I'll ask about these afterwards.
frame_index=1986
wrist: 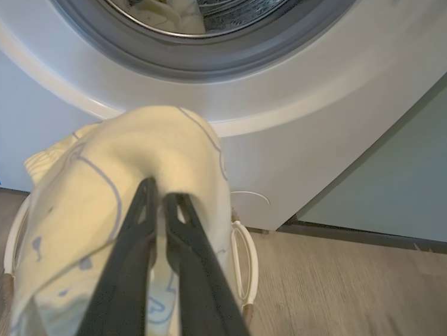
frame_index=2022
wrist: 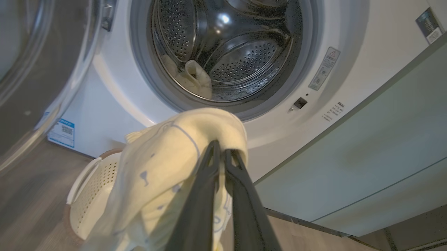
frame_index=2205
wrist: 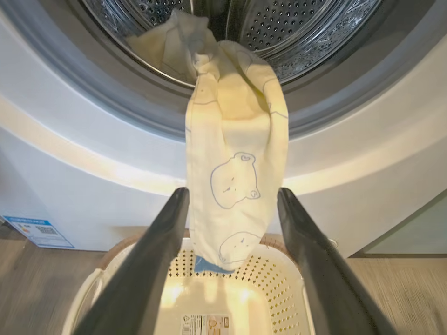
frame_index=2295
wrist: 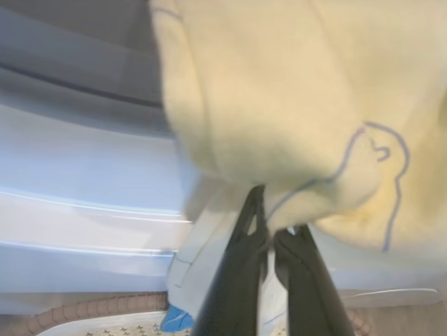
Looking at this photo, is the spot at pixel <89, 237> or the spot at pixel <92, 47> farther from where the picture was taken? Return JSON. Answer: {"result": "spot at pixel <89, 237>"}
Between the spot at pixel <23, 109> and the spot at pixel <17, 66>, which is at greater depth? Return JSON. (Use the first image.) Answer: {"result": "spot at pixel <23, 109>"}
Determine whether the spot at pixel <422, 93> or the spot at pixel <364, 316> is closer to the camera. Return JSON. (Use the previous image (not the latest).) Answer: {"result": "spot at pixel <364, 316>"}
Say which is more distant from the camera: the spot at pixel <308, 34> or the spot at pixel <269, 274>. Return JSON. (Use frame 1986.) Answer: {"result": "spot at pixel <269, 274>"}
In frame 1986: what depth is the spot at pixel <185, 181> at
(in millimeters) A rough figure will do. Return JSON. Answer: {"result_mm": 93}
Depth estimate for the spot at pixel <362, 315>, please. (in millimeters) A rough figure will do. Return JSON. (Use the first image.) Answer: {"result_mm": 625}
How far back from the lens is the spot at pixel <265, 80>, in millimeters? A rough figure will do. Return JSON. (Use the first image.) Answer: {"result_mm": 355}
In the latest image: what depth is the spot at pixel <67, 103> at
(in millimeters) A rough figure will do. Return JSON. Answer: {"result_mm": 105}
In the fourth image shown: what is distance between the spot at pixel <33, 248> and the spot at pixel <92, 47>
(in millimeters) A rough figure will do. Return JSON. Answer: {"result_mm": 107}
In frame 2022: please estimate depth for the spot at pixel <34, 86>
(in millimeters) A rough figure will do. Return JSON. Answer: {"result_mm": 174}
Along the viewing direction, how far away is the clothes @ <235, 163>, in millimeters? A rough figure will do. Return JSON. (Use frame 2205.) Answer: {"result_mm": 234}
